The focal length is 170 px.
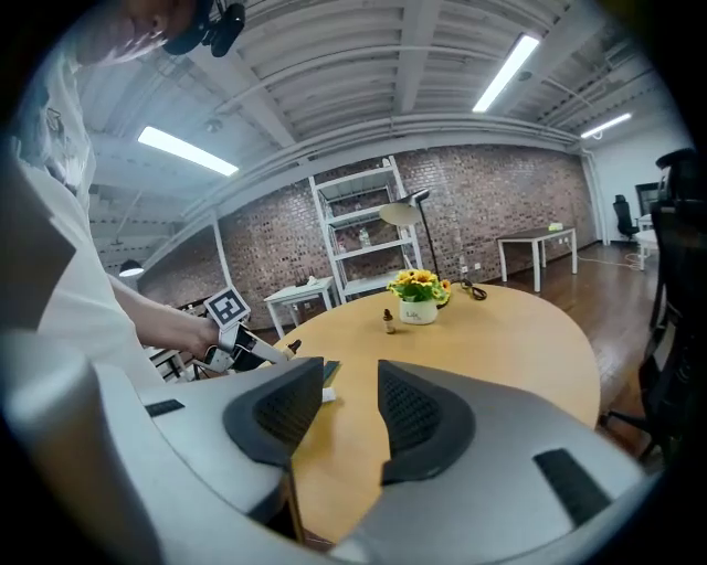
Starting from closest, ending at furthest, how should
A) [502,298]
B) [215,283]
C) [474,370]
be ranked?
[474,370] → [502,298] → [215,283]

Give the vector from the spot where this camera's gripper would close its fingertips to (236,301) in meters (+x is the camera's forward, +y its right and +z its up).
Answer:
(0.170, -0.206, 0.005)

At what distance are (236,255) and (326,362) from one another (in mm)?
3169

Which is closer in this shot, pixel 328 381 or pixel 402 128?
pixel 328 381

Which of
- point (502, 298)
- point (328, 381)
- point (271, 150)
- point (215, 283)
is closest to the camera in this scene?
point (328, 381)

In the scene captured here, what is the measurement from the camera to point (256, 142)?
189.5 centimetres

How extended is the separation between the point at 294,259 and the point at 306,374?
274.5cm

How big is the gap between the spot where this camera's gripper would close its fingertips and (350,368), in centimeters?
34.7

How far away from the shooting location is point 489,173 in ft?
6.734

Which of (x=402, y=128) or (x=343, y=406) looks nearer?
(x=343, y=406)

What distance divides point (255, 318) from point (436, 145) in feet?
14.514

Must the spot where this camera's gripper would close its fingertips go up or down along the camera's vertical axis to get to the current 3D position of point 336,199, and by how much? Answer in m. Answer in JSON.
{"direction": "up", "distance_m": 1.206}

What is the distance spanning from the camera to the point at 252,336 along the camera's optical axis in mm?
278

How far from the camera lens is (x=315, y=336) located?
643 millimetres

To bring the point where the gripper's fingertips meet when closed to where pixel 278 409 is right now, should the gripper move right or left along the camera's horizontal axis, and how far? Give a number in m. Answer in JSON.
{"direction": "left", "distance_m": 0.025}

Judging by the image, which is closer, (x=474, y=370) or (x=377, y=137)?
(x=474, y=370)

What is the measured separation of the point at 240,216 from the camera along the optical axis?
2649 millimetres

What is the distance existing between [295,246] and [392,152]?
2149mm

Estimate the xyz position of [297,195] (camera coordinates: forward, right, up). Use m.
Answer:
(2.487, -0.856, 1.311)

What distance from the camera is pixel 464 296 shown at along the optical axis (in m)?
0.614

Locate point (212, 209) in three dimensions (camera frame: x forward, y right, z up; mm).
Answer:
(2536, -2647, 1298)

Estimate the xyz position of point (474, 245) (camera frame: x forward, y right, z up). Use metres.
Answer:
(2.271, 1.965, 0.493)

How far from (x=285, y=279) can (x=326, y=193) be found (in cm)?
154.7

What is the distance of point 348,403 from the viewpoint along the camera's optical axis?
0.943 feet

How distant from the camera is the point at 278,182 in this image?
2454mm

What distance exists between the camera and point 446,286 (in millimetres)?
435

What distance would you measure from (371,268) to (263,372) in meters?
2.483
